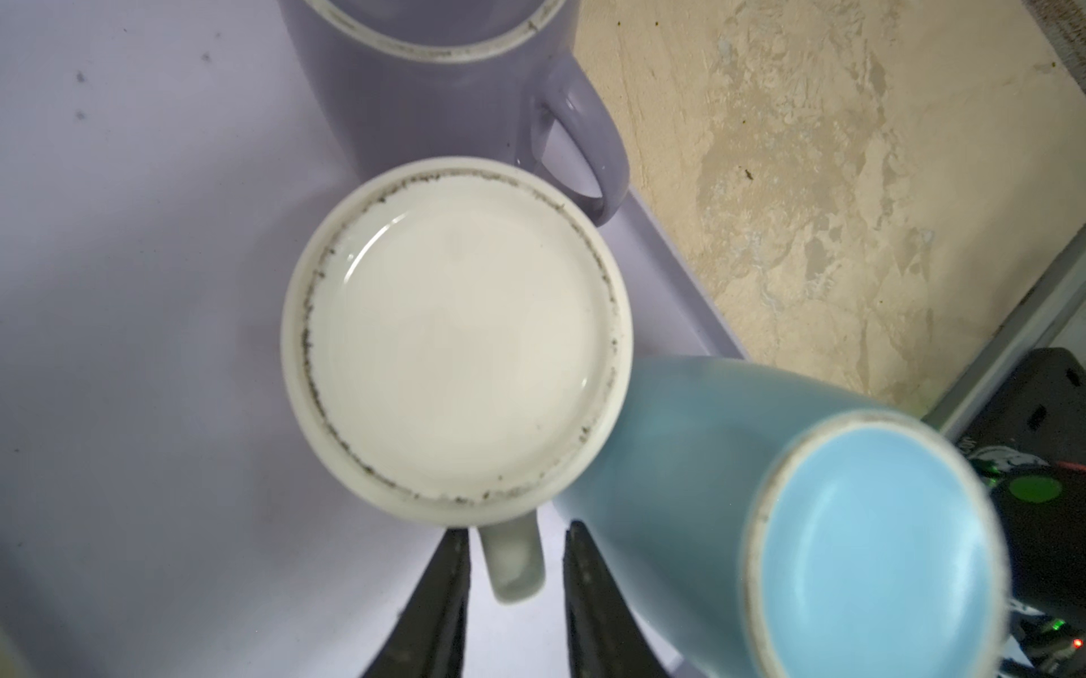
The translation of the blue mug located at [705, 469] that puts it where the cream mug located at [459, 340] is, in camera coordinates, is 5.1 cm left, 2.4 cm up and 0.5 cm forward.
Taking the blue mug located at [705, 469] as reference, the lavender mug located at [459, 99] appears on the left side in the photo.
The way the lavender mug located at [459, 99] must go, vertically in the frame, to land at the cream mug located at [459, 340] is down.
